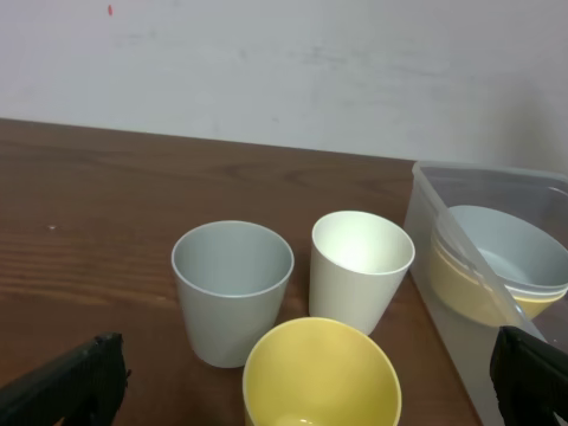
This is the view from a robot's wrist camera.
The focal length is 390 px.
Looking through the gripper camera, what's the vertical distance between the gripper's aim line and the yellow cup located at 320,379? (in inches) No need to be exact. Say it as you would aloud.
down by five inches
How far to go forward till I'm level with the yellow cup located at 320,379? (in inches) No need to be exact. Say it as you would aloud.
four inches
How far forward along the gripper's axis does the white cup located at 362,250 sit relative to the gripper's fingertips? (in inches) No need to be exact. Say it as you would aloud.
eight inches
